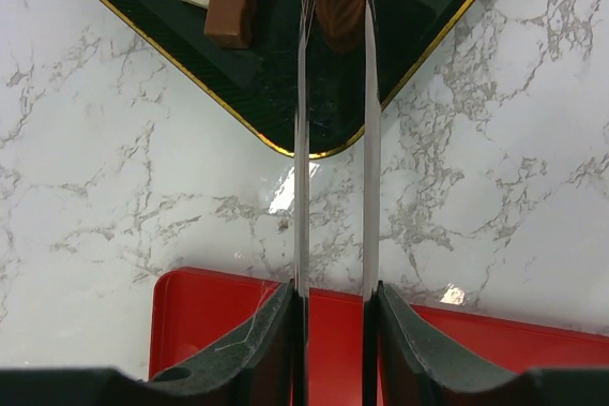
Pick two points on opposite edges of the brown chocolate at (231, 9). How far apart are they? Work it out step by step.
Real size ≈ 2.0 cm
Edges: (209, 5), (254, 14)
Size in the image = √((254 − 209)² + (14 − 5)²) = 46 px
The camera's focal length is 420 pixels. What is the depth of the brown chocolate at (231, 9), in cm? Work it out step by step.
Distance from the camera = focal length × real size / size in the image = 420 × 2.0 / 46 = 18.3 cm
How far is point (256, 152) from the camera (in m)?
0.210
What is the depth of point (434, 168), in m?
0.199
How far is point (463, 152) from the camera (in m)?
0.196
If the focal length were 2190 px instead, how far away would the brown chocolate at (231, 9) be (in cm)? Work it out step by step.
Distance from the camera = focal length × real size / size in the image = 2190 × 2.0 / 46 = 95.2 cm
